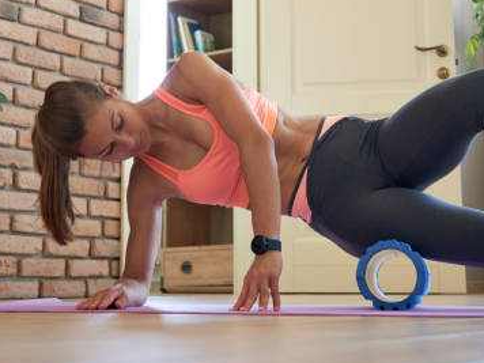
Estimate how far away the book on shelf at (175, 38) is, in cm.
469.9
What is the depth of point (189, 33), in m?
4.641
